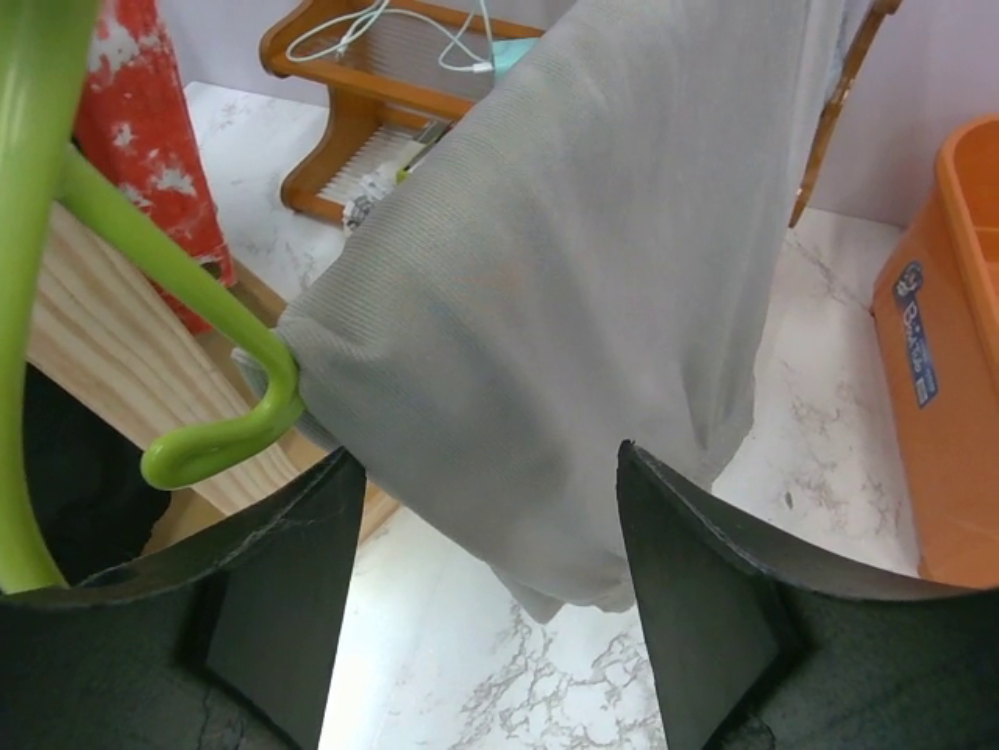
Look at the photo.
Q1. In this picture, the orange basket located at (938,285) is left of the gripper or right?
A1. Right, as far as I can tell.

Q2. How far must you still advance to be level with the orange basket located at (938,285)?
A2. Looks like 25.1cm.

